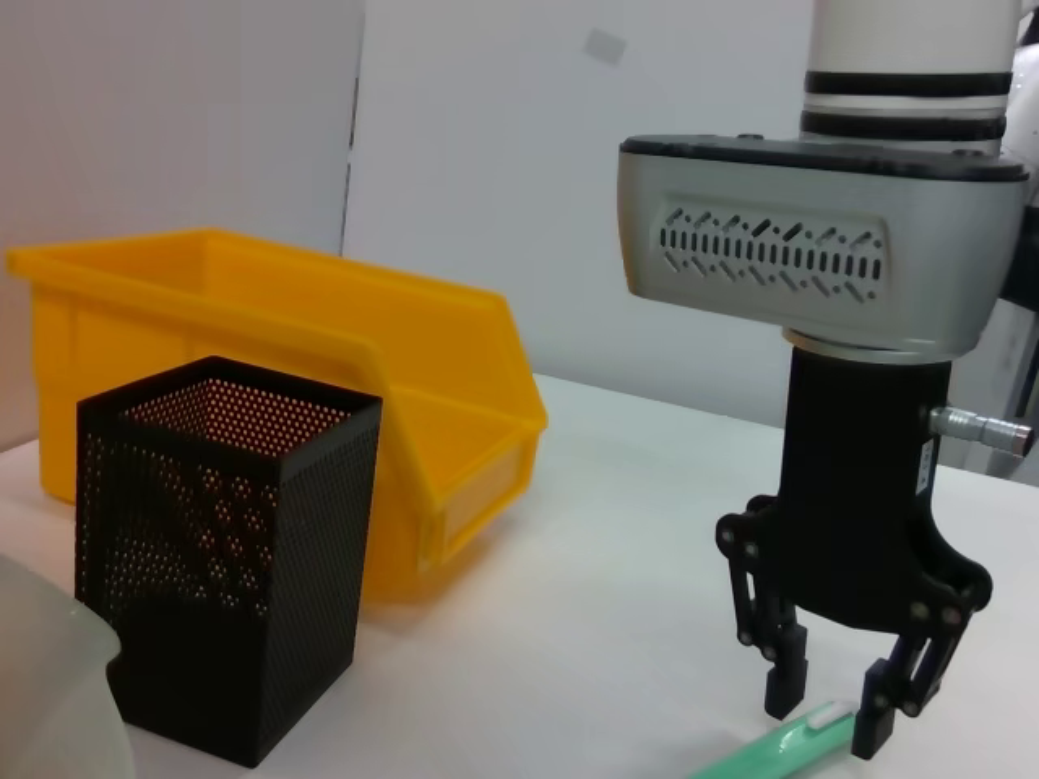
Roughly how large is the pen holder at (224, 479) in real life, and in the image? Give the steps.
True span: about 13.3 cm
Opposite edges: (190, 743), (236, 363)
Span in pixels = sqrt((236 - 190)^2 + (743 - 363)^2) = 383 px
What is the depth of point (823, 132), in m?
0.260
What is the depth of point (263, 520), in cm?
29.6
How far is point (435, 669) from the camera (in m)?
0.392
